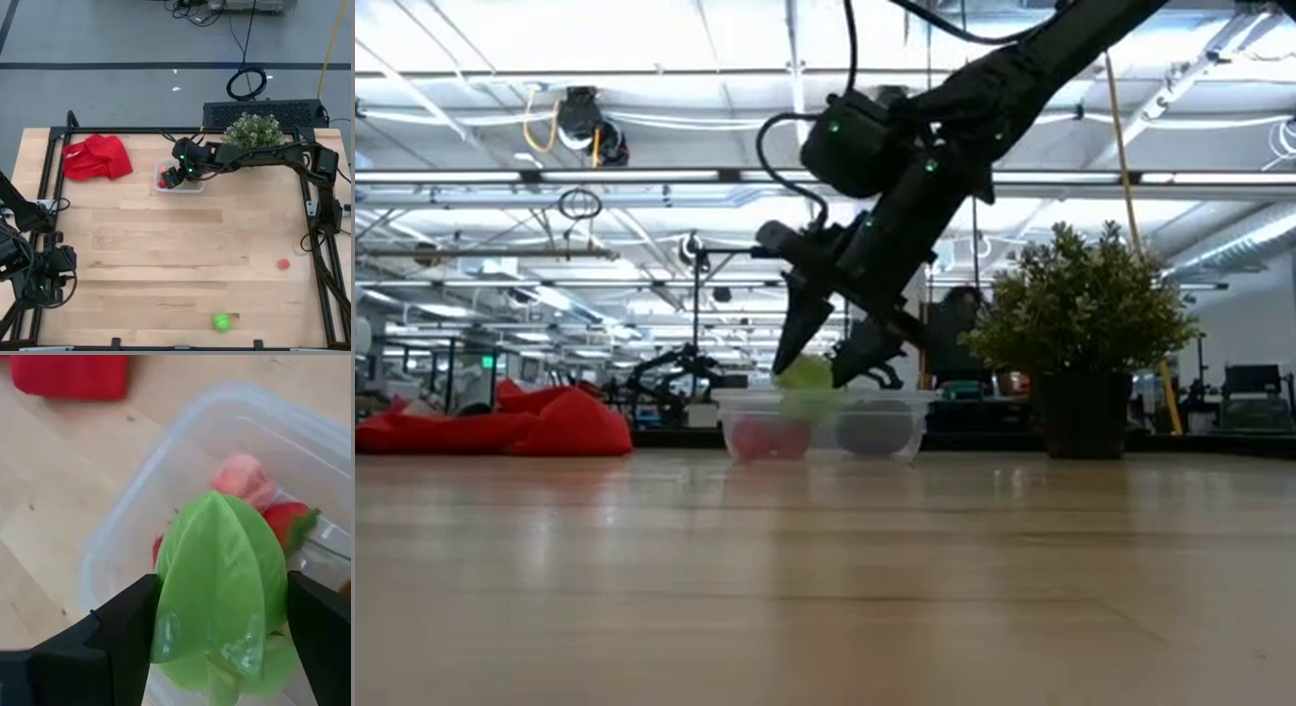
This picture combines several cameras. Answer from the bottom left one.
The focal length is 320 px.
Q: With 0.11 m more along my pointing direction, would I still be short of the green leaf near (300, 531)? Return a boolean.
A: false
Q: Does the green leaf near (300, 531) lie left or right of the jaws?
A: Right!
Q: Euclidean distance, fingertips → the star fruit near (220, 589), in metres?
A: Distance is 0.017 m.
